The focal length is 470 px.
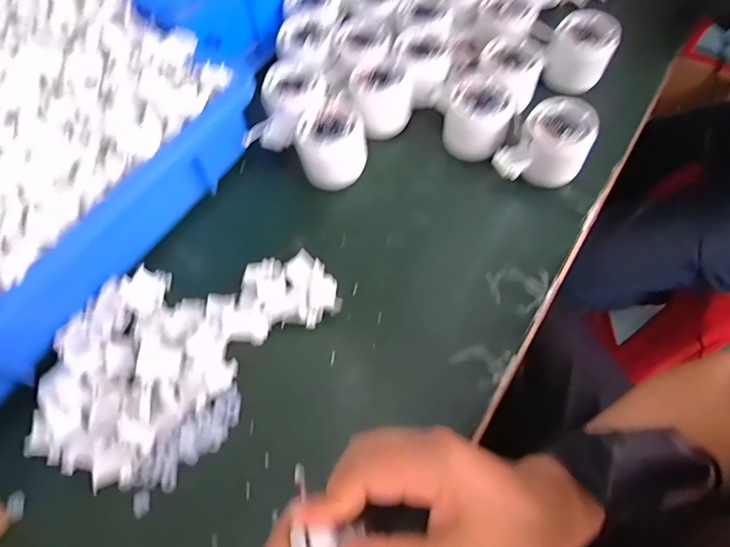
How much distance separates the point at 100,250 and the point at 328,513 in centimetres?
27.2

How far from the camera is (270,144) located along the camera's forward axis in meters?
0.445

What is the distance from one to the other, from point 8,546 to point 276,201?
12.64 inches

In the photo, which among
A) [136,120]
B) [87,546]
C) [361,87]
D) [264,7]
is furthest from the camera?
[264,7]

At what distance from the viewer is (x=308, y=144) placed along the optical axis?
0.412 meters

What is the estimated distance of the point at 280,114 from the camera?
0.441m

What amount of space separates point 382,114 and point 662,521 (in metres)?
0.389

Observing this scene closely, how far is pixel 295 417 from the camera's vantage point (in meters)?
0.352

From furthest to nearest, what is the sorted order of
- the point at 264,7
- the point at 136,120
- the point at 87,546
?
the point at 264,7
the point at 136,120
the point at 87,546

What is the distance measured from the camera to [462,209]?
0.422 meters

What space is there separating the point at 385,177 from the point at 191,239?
0.619ft

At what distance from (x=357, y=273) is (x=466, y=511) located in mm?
214

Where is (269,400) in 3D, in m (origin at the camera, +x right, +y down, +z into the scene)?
(-0.072, 0.096, 0.353)

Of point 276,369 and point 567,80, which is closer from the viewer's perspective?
point 276,369

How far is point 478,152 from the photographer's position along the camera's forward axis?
43.7cm

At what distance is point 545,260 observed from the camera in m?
0.387

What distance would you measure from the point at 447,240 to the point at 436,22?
0.770ft

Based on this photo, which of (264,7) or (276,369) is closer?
(276,369)

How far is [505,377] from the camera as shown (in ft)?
1.144

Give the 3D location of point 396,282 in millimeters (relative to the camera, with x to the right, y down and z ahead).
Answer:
(26, 8, 392)

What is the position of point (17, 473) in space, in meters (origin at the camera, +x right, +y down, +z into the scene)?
(-0.242, 0.139, 0.327)

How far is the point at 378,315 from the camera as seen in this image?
0.380 metres
